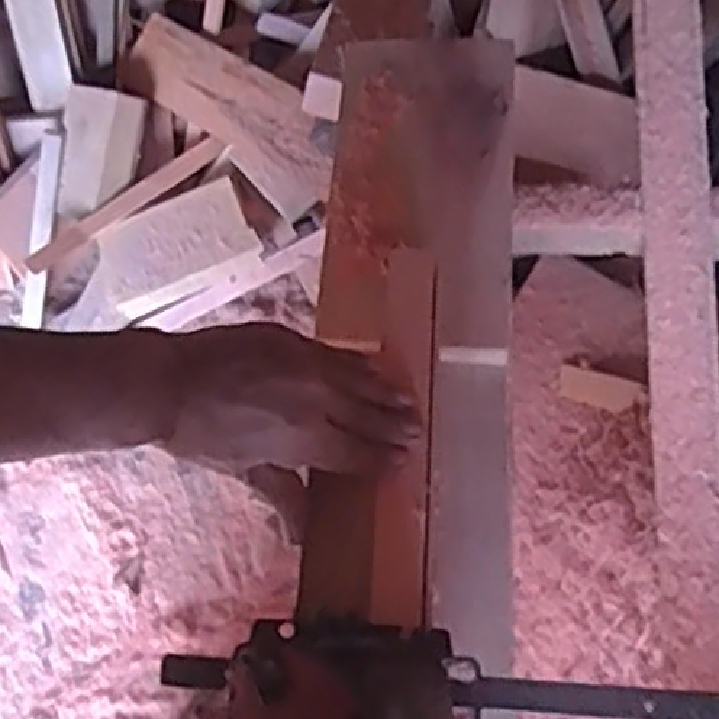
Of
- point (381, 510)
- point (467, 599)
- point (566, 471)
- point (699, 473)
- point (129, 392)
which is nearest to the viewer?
point (129, 392)

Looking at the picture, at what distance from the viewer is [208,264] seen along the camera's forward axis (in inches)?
52.16

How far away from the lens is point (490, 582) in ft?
2.17

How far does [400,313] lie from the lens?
635mm

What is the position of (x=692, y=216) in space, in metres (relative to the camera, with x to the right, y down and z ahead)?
(0.284, -0.124, 0.859)

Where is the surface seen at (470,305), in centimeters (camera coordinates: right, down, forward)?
(7.9, -4.0, 71.7)

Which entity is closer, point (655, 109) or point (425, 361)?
point (425, 361)

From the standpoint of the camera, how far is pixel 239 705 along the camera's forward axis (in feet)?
1.69

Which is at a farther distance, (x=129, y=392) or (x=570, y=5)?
(x=570, y=5)

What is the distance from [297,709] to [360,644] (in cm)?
5.3

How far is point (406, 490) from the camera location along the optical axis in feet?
1.87

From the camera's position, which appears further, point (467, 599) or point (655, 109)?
point (655, 109)

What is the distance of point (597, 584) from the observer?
1148 millimetres

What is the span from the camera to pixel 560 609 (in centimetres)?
117.8

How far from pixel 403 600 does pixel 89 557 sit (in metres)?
0.87

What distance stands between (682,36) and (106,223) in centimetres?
79.4

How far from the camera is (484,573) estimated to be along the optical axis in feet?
2.18

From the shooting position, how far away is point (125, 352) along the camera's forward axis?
48.0cm

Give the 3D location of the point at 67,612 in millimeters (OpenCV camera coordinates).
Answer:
(-384, 331, 1292)

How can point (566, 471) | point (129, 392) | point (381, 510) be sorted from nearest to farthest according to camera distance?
point (129, 392), point (381, 510), point (566, 471)

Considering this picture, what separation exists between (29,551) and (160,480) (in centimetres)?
19.5

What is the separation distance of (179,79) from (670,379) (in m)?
0.82

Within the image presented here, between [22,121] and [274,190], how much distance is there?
413 millimetres
